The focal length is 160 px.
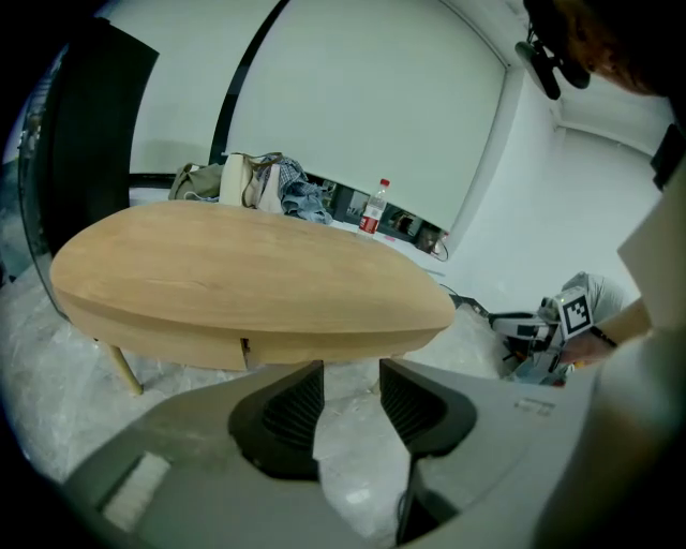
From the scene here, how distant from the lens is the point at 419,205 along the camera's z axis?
1043 millimetres

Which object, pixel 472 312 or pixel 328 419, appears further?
pixel 472 312

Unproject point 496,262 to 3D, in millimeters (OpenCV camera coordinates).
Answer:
(1650, -167, 1388)

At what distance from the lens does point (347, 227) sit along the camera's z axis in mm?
1022

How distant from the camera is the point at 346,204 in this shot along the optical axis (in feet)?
3.300

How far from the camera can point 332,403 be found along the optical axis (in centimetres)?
47.1

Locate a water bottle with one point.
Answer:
(372,205)

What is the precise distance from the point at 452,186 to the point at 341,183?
84.4 cm

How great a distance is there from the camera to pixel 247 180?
60.7cm

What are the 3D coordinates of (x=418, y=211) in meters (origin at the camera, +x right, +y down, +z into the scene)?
(0.524, -0.477, 1.068)

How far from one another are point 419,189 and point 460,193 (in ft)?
1.278

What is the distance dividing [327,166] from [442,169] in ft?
2.656

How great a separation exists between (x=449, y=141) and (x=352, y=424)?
5.454 feet

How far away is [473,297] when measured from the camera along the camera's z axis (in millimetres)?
1637

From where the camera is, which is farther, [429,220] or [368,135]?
[429,220]

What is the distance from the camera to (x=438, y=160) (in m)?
0.890

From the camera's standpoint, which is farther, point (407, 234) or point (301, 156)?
point (407, 234)

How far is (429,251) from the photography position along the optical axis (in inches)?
48.83
